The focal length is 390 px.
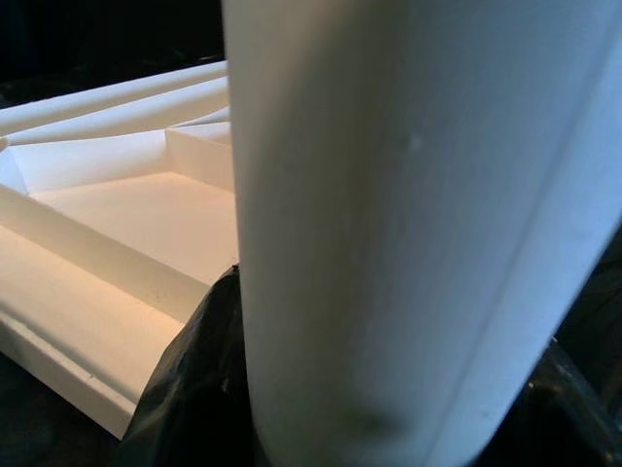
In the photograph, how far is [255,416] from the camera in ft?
0.202

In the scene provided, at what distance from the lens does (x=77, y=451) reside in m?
0.121

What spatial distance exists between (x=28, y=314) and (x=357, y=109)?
0.502ft

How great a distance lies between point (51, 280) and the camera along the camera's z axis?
160mm

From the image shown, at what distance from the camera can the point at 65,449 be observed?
0.122 m

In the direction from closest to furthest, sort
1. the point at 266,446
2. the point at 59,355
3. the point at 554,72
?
1. the point at 554,72
2. the point at 266,446
3. the point at 59,355

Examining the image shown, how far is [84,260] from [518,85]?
0.175 m

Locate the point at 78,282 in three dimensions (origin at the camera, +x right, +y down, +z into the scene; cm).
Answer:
(-9.5, 2.2, 16.0)

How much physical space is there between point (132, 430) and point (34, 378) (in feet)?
0.382

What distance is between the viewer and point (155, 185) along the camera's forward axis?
252mm

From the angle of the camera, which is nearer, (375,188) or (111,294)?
(375,188)

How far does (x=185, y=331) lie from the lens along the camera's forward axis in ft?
0.217

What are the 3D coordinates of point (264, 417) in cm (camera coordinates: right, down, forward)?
(-0.7, 2.9, 6.0)

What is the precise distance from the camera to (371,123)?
0.043m

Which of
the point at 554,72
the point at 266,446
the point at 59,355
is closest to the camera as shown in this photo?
the point at 554,72

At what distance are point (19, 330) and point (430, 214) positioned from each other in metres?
0.152

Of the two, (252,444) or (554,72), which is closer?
(554,72)

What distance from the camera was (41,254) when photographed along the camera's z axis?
17.4 cm

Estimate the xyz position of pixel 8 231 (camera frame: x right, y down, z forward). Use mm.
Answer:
(-143, 1, 186)

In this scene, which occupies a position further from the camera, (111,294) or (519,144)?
(111,294)

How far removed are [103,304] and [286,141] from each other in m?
0.134

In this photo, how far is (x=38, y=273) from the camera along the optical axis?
0.163m

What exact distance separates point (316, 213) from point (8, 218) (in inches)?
7.86
